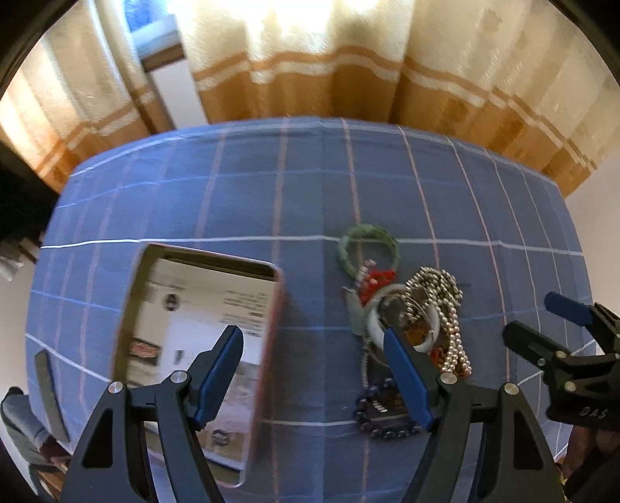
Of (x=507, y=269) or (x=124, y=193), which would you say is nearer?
(x=507, y=269)

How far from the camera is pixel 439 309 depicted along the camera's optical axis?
0.22 meters

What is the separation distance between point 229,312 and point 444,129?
787 millimetres

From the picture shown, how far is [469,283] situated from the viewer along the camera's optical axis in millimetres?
234

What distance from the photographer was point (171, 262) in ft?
0.77

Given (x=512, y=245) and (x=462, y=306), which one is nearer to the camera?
(x=462, y=306)

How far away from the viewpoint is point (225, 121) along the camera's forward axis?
1.962 feet

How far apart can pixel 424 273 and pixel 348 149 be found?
0.625ft

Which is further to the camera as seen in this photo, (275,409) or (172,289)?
(172,289)

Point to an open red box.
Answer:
[271,348]

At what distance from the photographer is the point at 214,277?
0.23 meters

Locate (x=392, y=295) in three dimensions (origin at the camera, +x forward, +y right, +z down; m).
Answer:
(0.220, 0.078, 0.028)

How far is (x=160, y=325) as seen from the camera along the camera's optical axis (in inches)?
8.36

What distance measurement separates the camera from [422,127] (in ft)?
2.01

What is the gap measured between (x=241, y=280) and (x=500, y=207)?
0.38 m

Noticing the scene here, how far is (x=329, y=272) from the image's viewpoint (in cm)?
23.8

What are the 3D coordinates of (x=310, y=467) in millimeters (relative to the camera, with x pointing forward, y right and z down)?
(169, -1, 195)

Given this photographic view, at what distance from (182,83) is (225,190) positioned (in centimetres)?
62.4
